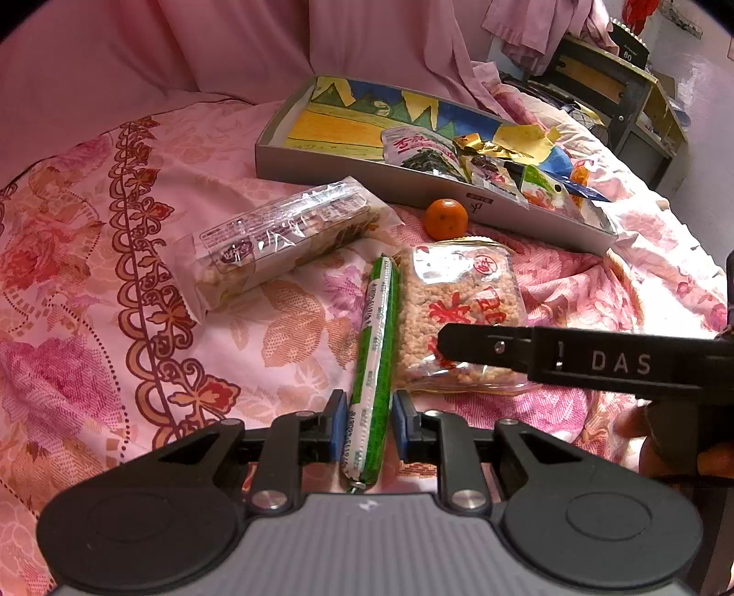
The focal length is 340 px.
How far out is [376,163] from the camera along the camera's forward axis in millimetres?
238

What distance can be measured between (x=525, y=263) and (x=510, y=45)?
0.820 meters

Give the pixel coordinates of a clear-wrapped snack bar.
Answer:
[280,241]

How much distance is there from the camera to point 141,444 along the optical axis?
4.56 inches

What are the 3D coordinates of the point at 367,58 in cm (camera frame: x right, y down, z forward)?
(-0.5, -47.5, 49.1)

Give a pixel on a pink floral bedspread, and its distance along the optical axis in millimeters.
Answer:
[92,284], 156 millimeters

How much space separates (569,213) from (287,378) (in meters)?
0.290

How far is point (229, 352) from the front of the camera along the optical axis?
0.527 feet

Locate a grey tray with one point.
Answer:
(320,172)

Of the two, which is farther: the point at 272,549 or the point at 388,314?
the point at 388,314

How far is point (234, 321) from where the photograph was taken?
0.568 ft

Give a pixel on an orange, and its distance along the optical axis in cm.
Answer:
[445,217], 24.2 cm

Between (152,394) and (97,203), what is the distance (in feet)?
0.607

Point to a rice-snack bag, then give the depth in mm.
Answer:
[461,298], 185 mm

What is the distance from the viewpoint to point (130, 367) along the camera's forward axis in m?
0.135

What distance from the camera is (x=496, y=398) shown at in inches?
6.98

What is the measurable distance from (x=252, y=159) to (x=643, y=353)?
31.1cm

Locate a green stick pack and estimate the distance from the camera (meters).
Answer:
(374, 361), 0.161 meters

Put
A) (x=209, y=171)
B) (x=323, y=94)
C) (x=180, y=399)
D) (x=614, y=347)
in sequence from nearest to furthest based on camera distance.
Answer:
1. (x=614, y=347)
2. (x=180, y=399)
3. (x=209, y=171)
4. (x=323, y=94)

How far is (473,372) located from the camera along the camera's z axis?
162mm

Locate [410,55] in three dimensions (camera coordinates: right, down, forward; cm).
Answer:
(7.7, -49.5, 49.7)

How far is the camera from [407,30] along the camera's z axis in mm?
459

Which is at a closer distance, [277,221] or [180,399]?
[180,399]
